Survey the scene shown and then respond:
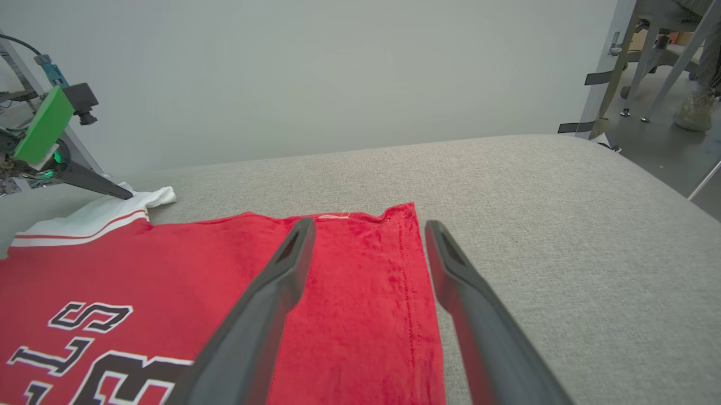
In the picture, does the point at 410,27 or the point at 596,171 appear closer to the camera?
the point at 596,171

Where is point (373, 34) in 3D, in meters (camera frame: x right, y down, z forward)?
(0.023, -0.291, 0.479)

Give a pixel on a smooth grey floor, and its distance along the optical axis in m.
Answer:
(664,144), 0.997 m

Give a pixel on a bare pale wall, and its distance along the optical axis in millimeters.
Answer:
[338, 72], 523 millimeters

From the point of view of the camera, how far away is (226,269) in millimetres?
224

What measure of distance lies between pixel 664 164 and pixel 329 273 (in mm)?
1297

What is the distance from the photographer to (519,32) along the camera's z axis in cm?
45.5

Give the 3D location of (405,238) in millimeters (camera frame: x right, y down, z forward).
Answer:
(38, 31, 225)

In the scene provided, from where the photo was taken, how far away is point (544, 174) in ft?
0.975

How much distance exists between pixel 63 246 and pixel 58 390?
0.608 feet

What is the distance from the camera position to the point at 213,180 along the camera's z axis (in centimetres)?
36.9

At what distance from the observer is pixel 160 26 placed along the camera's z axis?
1.654 ft

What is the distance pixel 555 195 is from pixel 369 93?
0.384m

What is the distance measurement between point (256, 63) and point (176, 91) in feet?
0.662

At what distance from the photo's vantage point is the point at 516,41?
0.463 meters

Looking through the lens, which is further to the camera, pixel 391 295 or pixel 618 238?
pixel 618 238

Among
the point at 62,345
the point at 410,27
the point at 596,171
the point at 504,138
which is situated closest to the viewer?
the point at 62,345

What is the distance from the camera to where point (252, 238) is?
0.796 ft

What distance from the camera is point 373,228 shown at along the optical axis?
24.2 cm
